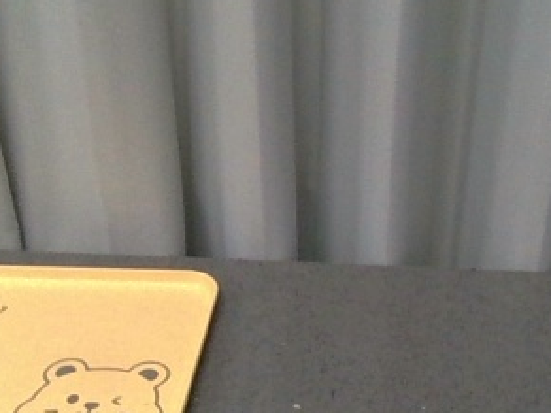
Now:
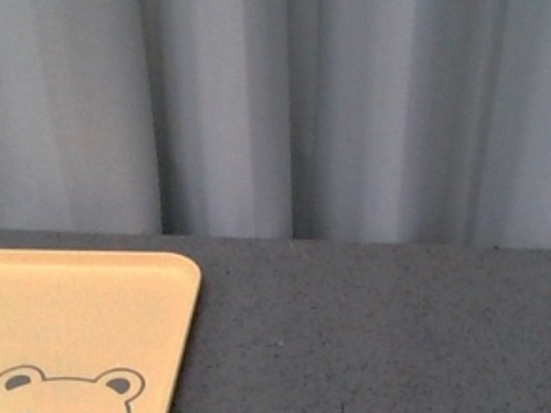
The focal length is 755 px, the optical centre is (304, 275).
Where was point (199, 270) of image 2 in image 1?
[216, 285]
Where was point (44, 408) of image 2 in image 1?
[87, 390]
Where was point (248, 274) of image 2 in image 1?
[258, 289]
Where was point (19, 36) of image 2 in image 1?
[71, 89]
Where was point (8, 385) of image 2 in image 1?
[58, 373]
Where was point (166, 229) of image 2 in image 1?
[189, 251]
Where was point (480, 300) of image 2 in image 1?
[455, 311]
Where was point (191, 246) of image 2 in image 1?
[210, 265]
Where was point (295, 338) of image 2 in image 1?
[296, 339]
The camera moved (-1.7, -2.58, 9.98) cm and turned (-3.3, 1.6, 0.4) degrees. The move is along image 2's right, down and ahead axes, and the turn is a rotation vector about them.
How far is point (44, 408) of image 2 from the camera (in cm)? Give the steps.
Same point in image 1: (87, 390)
Lens distortion: small
Without the rotation = (87, 390) rotated by (3.3, -1.6, -0.4) degrees = (66, 348)
Disparity in y = 348 − 408 = -60 px
Pixels from centre = 348 − 275 = 73 px
Depth = (focal length × move down − pixels from centre × move ahead) ÷ disparity = (755 × (-2.58) − 73 × 9.98) ÷ (-60) = (-1947.9 − 728.54) ÷ (-60) = -2676.44 ÷ (-60) = 44.6 cm
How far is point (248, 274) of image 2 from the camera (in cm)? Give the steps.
Same point in image 1: (258, 289)
Lens distortion: small
Without the rotation = (258, 289) rotated by (3.3, -1.6, -0.4) degrees = (237, 246)
Disparity in y = 246 − 274 = -28 px
Pixels from centre = 246 − 275 = -29 px
Depth = (focal length × move down − pixels from centre × move ahead) ÷ disparity = (755 × (-2.58) − (-29) × 9.98) ÷ (-28) = (-1947.9 − (-289.42)) ÷ (-28) = -1658.48 ÷ (-28) = 59.2 cm
